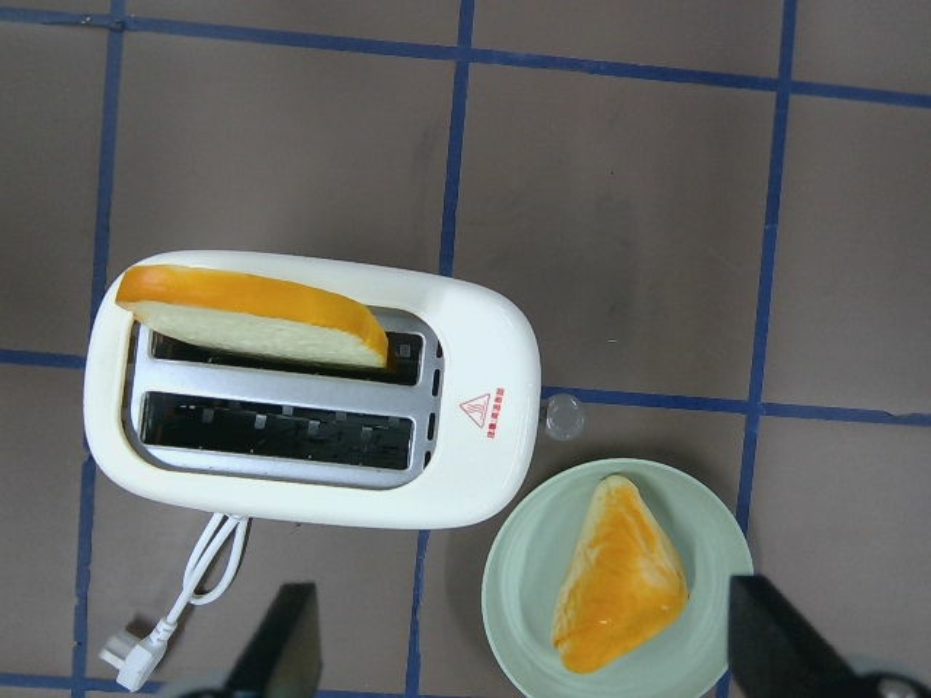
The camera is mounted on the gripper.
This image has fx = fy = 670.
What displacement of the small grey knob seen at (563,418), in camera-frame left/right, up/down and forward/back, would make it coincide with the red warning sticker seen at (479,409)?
left by 0.045 m, up by 0.007 m, back by 0.022 m
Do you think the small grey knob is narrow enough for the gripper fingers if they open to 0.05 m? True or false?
true
